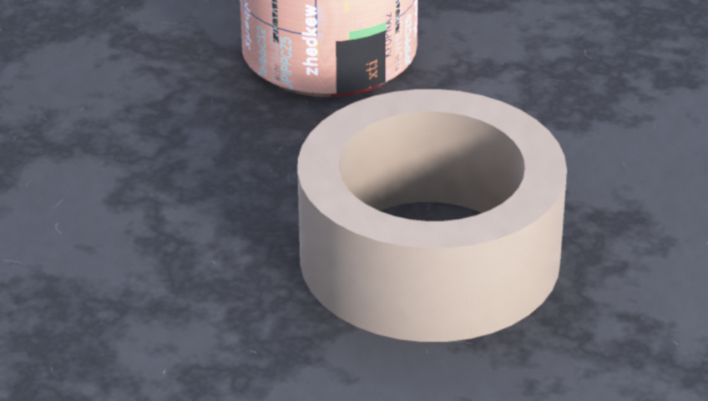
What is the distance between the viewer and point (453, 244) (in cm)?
77.5

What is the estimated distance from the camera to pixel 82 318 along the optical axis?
2.674 feet

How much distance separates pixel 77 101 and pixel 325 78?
0.12m

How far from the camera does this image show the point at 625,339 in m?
0.80

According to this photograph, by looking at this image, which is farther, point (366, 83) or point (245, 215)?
point (366, 83)

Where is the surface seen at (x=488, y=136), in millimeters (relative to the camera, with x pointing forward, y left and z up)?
(844, -57, 27)

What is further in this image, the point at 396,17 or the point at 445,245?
the point at 396,17

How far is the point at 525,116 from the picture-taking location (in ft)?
2.77

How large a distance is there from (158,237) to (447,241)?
5.68 inches

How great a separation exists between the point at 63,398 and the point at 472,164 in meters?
0.20

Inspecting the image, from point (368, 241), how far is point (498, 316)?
64mm

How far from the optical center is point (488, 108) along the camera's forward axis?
2.786 ft

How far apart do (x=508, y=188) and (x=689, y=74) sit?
15.4 cm

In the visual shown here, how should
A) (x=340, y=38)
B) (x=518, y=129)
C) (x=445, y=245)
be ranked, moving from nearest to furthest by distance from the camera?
(x=445, y=245) < (x=518, y=129) < (x=340, y=38)

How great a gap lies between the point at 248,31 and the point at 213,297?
165 millimetres

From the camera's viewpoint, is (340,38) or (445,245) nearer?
(445,245)

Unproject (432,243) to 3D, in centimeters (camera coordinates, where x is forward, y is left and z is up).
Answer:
(77.6, -3.0, -1.7)

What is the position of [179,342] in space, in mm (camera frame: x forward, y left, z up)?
(803, 70, -57)

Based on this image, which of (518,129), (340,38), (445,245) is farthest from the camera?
(340,38)

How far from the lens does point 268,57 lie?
0.93 m

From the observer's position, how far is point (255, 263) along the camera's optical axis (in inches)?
33.19

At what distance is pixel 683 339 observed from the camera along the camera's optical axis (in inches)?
31.62

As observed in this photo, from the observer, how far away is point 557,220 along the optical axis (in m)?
0.81
